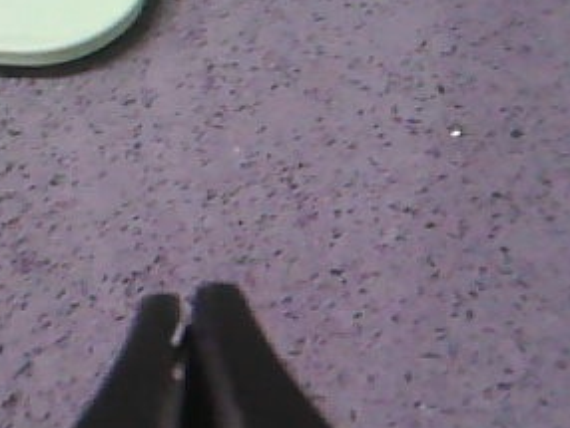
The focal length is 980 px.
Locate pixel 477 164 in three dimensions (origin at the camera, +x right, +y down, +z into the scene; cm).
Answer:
(5.5, -1.5, 29.1)

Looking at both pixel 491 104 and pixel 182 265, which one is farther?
pixel 491 104

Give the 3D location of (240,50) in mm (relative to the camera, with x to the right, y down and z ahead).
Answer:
(-14, -54, 319)

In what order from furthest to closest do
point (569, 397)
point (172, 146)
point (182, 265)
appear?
point (172, 146), point (182, 265), point (569, 397)

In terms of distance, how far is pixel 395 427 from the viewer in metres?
0.244

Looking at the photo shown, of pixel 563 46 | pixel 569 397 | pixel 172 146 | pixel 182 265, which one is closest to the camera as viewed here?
pixel 569 397

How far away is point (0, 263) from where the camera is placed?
10.63 inches

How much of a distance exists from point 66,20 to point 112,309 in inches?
4.46

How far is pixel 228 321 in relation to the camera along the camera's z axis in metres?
0.105

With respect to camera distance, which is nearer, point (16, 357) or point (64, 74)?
point (16, 357)

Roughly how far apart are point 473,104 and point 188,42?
0.093 m

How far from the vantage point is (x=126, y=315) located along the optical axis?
261 millimetres

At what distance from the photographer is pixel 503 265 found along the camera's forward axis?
0.270 meters

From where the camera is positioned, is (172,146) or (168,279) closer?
(168,279)

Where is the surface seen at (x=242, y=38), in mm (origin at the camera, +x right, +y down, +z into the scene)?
(-14, -58, 323)

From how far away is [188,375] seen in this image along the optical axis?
0.093 m

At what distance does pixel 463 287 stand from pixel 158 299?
6.64 inches

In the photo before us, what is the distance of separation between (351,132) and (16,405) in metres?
0.124

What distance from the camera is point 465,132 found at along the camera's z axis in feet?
0.978

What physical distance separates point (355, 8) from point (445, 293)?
0.368 feet

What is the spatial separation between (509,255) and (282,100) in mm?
82

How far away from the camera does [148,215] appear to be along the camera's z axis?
0.280 meters

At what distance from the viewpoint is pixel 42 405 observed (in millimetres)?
246
